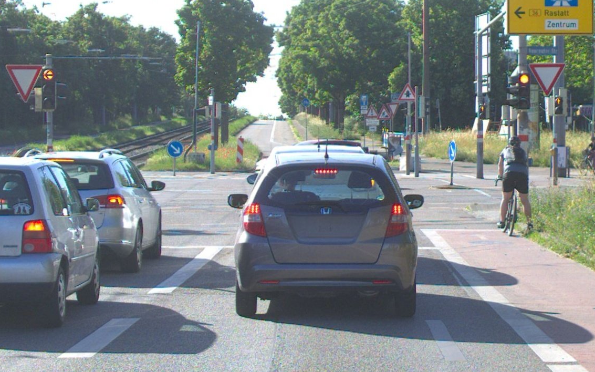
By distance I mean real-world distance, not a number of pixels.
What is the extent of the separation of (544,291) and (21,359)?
26.0 feet

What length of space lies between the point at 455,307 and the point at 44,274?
459 cm

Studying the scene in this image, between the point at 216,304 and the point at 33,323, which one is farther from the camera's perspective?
the point at 216,304

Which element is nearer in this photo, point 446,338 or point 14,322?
point 446,338

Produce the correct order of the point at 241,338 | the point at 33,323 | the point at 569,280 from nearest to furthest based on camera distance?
1. the point at 241,338
2. the point at 33,323
3. the point at 569,280

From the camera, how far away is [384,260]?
16103 millimetres

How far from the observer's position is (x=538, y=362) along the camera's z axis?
13.3 m

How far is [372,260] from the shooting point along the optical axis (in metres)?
16.1

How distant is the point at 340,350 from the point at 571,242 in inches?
544

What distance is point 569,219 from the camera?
28.6 meters

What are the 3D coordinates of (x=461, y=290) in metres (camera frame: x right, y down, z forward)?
(1.79, 1.13, 19.56)

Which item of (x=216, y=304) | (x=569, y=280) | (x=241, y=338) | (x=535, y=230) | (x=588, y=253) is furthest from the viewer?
(x=535, y=230)

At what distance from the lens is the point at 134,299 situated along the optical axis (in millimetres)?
18340

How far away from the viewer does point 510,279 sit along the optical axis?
21.5m

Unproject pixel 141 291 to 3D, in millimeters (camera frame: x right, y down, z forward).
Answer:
(-1641, 1108, 19047)

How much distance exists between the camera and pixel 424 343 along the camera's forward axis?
14.4 metres

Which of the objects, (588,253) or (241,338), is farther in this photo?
(588,253)

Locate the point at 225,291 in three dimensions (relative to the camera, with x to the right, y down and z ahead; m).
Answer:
(-0.76, 1.11, 19.12)

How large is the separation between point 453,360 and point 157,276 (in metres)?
8.63

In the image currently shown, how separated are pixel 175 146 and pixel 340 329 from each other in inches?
2476

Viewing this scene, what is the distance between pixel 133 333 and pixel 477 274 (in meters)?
8.29

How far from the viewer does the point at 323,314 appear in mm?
16687

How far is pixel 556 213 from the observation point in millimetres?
32413
